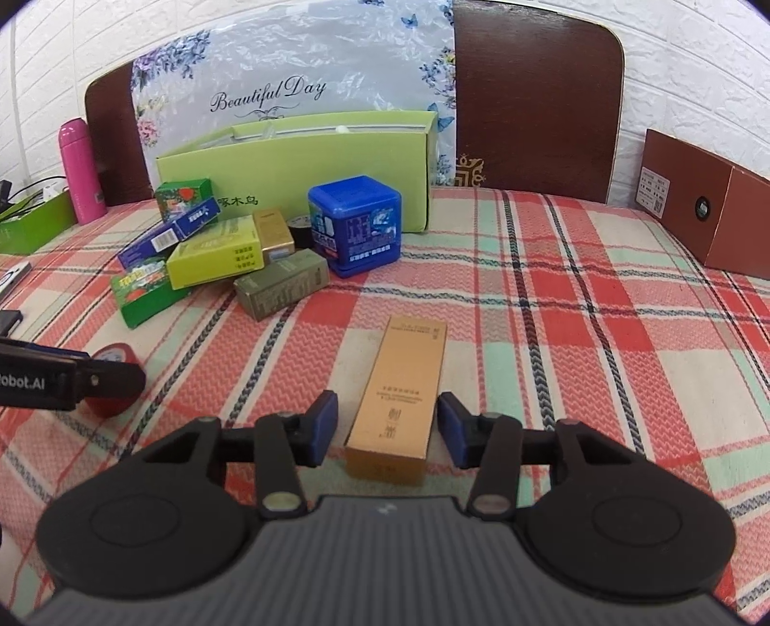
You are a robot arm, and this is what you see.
closer one? the long gold box near 399,398 / the blue cube box near 356,226
(A) the blue cube box (B) the long gold box
(B)
Would the long gold box near 399,398 make it through a 4 cm-wide passage?
(A) Yes (B) No
(A)
